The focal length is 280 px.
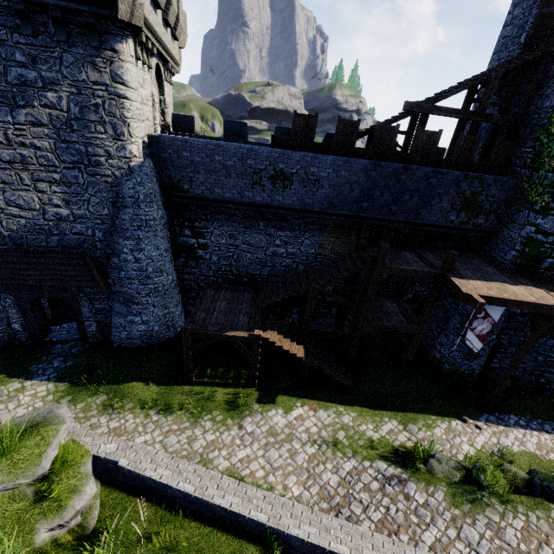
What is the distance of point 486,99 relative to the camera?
13141 millimetres

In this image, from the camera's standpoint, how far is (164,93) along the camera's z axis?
15.8 metres

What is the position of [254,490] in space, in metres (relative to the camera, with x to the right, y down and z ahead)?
(-0.44, 4.23, 5.49)

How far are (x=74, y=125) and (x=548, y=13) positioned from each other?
73.1 feet

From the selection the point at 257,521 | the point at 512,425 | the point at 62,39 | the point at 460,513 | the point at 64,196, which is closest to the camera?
the point at 257,521

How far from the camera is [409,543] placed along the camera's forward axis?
8023mm

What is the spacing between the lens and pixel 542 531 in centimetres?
796

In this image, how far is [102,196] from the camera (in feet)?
39.4

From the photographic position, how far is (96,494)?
18.2ft

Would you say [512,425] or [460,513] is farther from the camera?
[512,425]

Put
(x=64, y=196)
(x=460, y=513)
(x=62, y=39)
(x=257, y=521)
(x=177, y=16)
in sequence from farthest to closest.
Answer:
(x=177, y=16)
(x=64, y=196)
(x=62, y=39)
(x=460, y=513)
(x=257, y=521)

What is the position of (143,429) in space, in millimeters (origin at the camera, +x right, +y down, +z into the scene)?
(-5307, 6063, 10992)

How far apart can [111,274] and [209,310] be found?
204 inches

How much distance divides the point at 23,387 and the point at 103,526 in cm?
1125

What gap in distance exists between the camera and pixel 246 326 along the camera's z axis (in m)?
12.2

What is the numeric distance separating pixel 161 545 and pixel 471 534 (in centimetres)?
877

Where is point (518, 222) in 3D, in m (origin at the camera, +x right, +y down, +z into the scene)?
(11.55, -2.62, 13.23)

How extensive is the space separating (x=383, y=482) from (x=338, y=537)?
574 cm

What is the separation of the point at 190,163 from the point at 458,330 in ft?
51.7

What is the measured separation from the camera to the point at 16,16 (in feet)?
29.8

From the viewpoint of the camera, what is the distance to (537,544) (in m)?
7.71

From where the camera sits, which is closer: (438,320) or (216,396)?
(216,396)

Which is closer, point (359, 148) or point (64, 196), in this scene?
point (64, 196)
